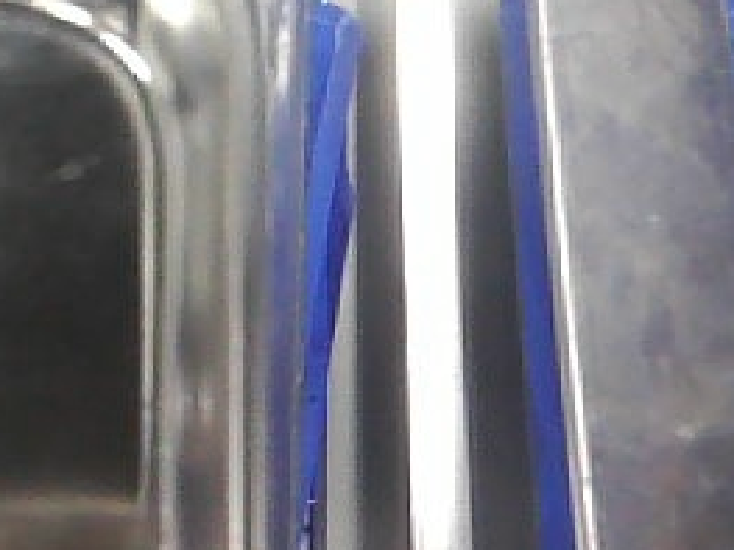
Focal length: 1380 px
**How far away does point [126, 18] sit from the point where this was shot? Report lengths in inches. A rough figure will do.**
8 inches from the camera.

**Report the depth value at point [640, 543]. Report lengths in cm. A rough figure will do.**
About 23 centimetres.

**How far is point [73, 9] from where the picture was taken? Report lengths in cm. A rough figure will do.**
Estimated at 19 centimetres.

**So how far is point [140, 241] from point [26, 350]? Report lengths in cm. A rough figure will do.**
My estimate is 2 centimetres.

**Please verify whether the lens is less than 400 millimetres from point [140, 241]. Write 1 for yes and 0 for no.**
1

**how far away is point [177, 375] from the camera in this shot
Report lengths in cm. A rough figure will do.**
18 centimetres, roughly.

